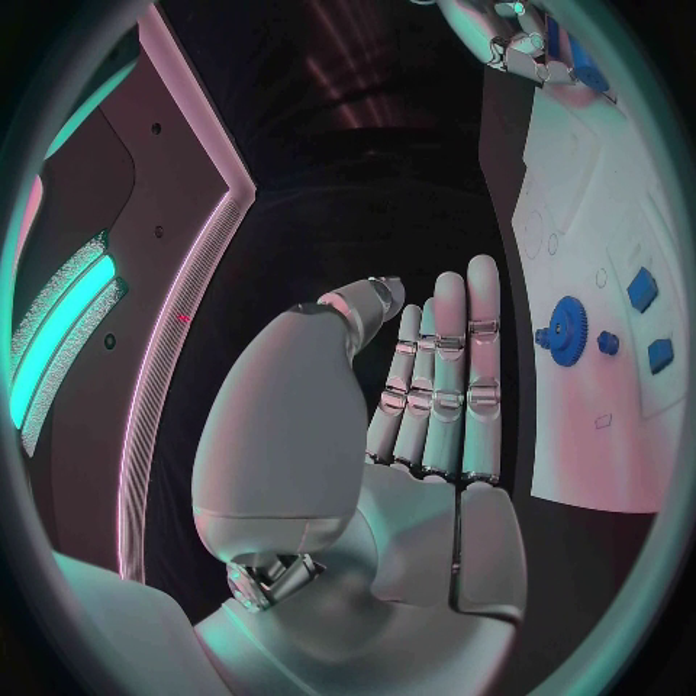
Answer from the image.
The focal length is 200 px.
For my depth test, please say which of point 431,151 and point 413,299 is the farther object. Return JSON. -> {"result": "point 431,151"}
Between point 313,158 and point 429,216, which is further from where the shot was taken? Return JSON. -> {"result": "point 313,158"}
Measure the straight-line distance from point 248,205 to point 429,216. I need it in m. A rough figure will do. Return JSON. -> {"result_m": 1.35}
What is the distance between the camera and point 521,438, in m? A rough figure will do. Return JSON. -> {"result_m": 0.24}
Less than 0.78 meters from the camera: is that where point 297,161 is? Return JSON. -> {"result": false}
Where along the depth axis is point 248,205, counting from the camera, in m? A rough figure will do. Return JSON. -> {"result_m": 1.31}
